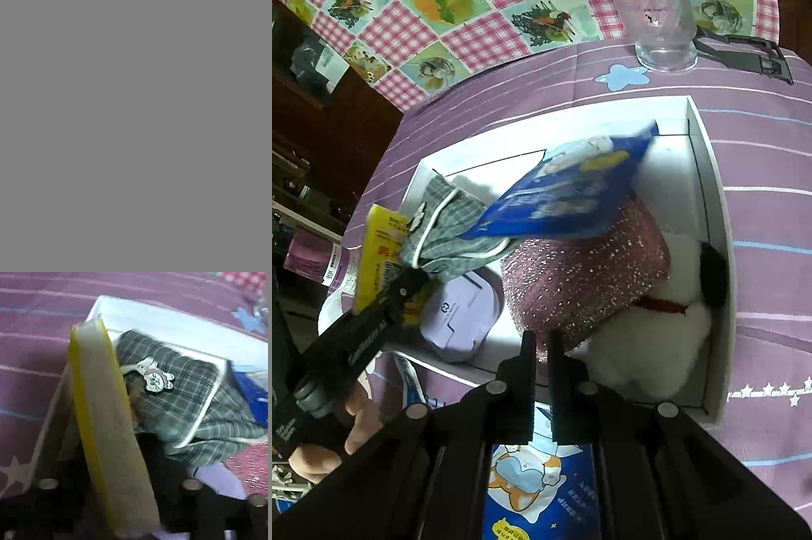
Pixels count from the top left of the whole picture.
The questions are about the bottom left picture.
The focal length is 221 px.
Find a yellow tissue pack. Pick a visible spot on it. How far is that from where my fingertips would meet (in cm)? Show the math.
Where the fingertips would meet: at (118, 442), depth ≈ 13.1 cm
Yellow tissue pack: at (114, 432), depth ≈ 8.3 cm
Ahead = object depth − fingertip depth = 8.3 − 13.1 = -4.8 cm
Right of the fingertips ≈ -0.2 cm
Down from the fingertips ≈ -1.7 cm
Total distance = √(ahead² + right² + down²) = √((-4.8)² + (-0.2)² + (-1.7)²) = 5.1 cm
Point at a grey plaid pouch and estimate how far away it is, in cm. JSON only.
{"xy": [186, 395], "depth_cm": 12.3}
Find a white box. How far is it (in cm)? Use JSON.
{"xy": [171, 320], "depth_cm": 19.1}
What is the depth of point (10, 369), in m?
0.175
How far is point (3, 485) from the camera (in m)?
0.119
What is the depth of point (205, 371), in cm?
13.4
